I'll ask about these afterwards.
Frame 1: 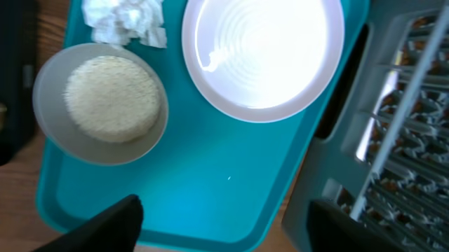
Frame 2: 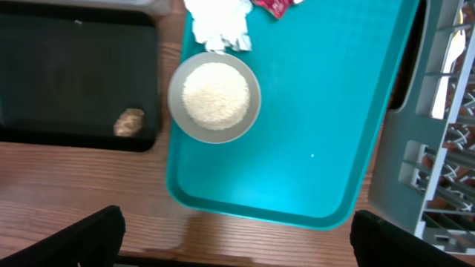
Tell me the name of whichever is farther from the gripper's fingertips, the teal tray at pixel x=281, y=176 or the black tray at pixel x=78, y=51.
The black tray.
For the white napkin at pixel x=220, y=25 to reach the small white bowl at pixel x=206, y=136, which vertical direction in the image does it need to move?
Down.
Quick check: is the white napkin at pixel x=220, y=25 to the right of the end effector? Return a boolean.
False
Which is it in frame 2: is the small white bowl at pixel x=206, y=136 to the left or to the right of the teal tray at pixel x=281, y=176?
Left.
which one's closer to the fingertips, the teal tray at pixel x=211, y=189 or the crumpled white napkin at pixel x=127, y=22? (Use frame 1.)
The crumpled white napkin.
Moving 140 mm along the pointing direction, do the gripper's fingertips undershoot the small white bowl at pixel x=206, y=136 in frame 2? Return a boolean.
True
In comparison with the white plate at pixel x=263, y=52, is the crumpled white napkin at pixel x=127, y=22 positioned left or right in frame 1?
Left.
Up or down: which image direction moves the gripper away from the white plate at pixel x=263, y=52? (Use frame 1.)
Down.
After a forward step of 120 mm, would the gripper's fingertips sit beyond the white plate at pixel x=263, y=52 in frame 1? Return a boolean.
False
